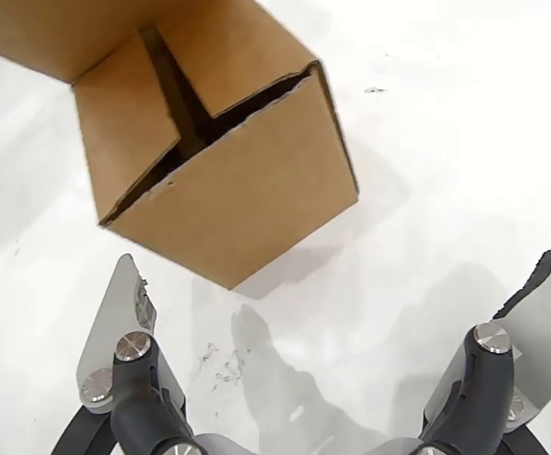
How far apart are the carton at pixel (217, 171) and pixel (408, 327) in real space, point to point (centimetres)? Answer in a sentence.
The segment joining the carton at pixel (217, 171) and pixel (408, 327) has a length of 9.7 centimeters.
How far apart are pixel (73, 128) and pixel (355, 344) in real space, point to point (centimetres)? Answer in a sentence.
The segment joining pixel (73, 128) and pixel (355, 344) has a length of 28.0 centimeters.
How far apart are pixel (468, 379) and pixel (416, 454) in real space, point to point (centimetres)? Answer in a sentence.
The segment joining pixel (468, 379) and pixel (416, 454) has a length of 2.1 centimeters.
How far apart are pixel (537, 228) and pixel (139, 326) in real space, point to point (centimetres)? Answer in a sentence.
The segment joining pixel (537, 228) and pixel (139, 326) has a length of 15.2 centimeters.
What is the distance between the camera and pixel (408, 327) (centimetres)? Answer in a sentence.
The range from the camera to pixel (408, 327) is 13.9 centimeters.
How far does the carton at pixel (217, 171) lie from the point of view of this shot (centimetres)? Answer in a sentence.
In this image, the depth of the carton at pixel (217, 171) is roughly 12.0 centimeters.
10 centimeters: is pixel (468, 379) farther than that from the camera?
No
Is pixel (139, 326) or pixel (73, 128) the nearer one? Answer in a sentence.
Comparing pixel (139, 326) and pixel (73, 128), the smaller distance from the camera belongs to pixel (139, 326).
